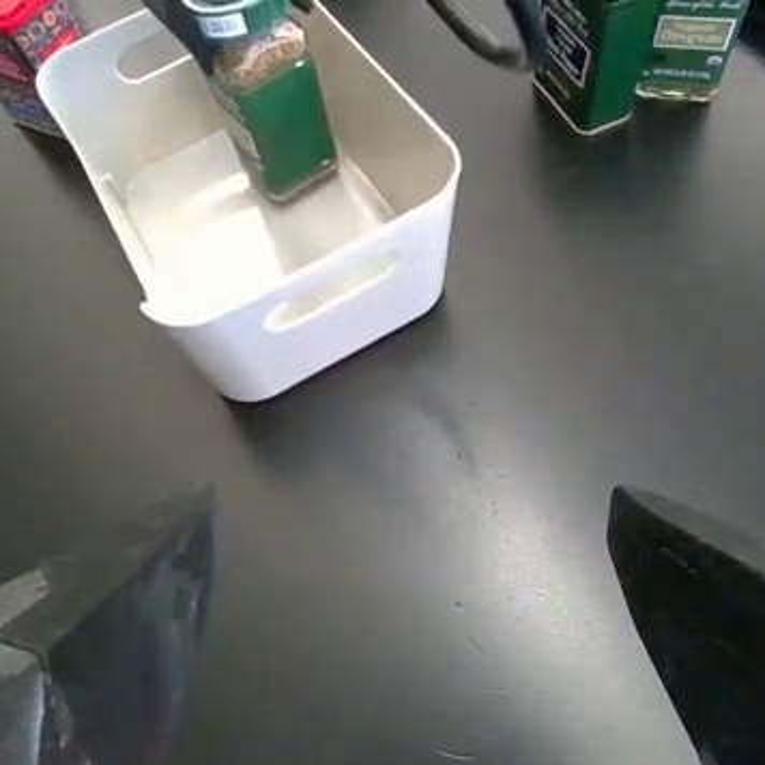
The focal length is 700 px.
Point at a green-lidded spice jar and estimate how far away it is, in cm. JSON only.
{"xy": [598, 31], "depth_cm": 32.4}
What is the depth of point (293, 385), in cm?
33.0
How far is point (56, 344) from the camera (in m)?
0.365
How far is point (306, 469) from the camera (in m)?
0.309
